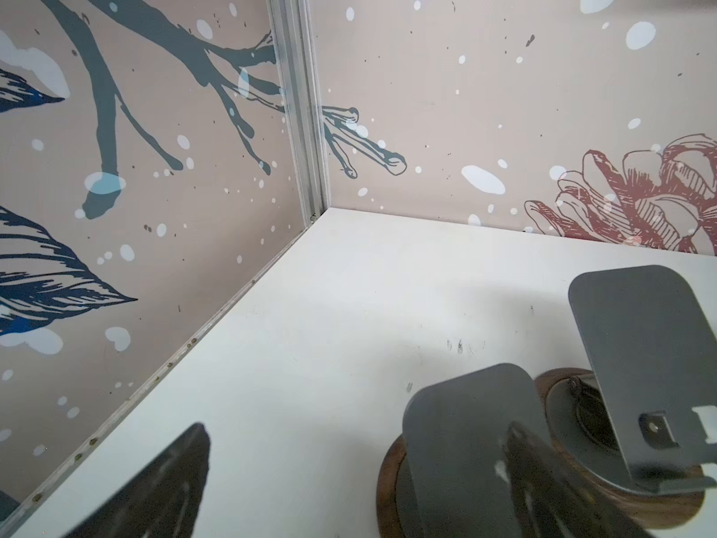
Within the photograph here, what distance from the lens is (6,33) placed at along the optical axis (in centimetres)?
18.6

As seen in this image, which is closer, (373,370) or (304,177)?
(373,370)

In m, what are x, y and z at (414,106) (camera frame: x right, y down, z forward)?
(0.078, -0.214, 0.421)

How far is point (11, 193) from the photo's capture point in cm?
20.2

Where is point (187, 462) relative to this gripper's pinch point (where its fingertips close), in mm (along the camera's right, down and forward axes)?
(-45, 1, -13)

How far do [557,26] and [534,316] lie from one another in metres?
0.299

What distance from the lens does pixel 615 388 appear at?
15.8 cm

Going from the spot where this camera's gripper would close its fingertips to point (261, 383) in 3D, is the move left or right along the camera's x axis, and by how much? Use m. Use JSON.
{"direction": "left", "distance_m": 0.080}

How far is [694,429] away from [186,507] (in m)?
0.222

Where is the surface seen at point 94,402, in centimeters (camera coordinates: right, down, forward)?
(-24.3, 11.5, 27.4)

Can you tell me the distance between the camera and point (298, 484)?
0.194 meters

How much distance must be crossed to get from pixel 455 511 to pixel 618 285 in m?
0.145

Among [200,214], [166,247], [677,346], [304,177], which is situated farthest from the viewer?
[304,177]

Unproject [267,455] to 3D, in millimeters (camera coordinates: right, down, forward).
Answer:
(-63, 120, 208)

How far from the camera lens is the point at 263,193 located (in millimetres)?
437

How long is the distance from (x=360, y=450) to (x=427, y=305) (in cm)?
14.9

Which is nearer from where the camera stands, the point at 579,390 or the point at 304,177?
the point at 579,390

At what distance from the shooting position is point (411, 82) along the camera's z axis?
0.407 meters

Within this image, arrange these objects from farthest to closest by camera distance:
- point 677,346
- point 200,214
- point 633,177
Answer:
point 633,177
point 200,214
point 677,346

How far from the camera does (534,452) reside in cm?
8.1

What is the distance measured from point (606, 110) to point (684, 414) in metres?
0.337

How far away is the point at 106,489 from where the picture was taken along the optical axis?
0.197 meters

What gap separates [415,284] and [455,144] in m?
0.213

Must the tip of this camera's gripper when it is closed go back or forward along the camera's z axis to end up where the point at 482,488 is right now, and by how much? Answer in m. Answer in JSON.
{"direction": "forward", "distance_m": 0.037}

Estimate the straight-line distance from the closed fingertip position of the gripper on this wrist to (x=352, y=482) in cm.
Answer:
12.4

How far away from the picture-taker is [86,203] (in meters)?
0.242

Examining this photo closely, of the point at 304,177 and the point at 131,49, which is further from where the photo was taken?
the point at 304,177
